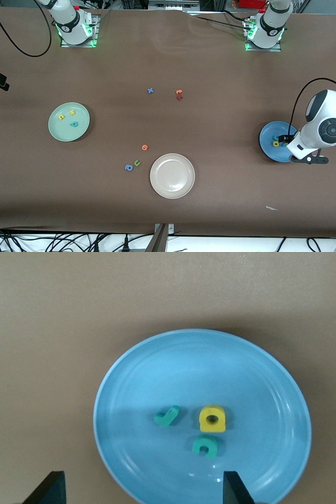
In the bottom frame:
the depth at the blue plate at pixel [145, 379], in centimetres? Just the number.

25.5

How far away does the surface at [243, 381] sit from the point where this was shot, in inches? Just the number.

9.4

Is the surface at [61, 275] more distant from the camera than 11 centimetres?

yes

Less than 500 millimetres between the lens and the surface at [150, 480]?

yes

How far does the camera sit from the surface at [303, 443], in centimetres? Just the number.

23.1

